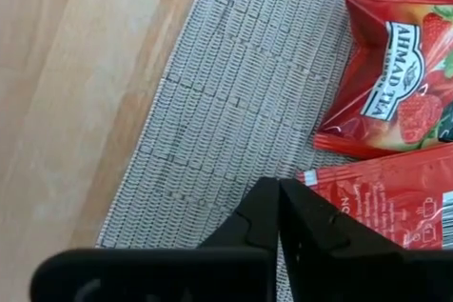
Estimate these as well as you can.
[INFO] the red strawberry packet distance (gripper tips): 6.0 centimeters
